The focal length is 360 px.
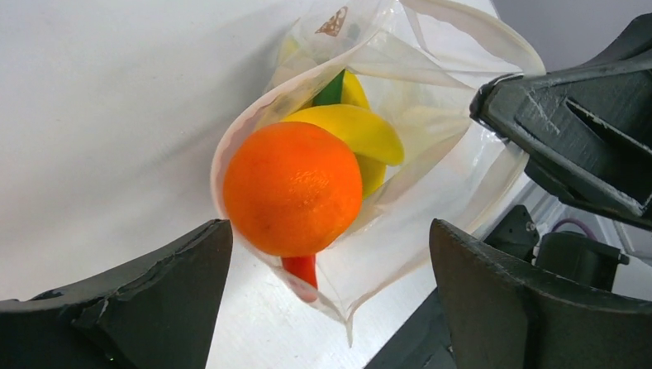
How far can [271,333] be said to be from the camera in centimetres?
35.6

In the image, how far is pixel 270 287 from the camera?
0.36 metres

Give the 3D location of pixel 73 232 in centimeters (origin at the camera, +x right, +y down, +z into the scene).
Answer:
(-20.5, 3.9, 29.0)

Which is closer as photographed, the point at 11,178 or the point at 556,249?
the point at 11,178

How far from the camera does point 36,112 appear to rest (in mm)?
285

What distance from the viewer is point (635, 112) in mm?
146

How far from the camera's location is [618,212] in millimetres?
148

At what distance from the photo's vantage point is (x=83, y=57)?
30.1 cm

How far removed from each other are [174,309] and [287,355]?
300 millimetres

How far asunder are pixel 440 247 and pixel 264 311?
26.5cm

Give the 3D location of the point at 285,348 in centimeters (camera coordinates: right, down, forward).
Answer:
(-4.2, 16.7, 36.1)

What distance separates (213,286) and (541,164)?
142mm

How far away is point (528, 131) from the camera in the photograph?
0.14 meters

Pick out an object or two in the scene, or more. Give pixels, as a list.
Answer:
- banana (354, 131)

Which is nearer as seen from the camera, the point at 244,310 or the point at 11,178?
the point at 11,178

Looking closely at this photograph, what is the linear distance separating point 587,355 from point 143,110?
34.5cm

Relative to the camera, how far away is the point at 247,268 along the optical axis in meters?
0.35

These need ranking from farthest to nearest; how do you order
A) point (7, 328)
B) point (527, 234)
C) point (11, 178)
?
point (527, 234) > point (11, 178) > point (7, 328)
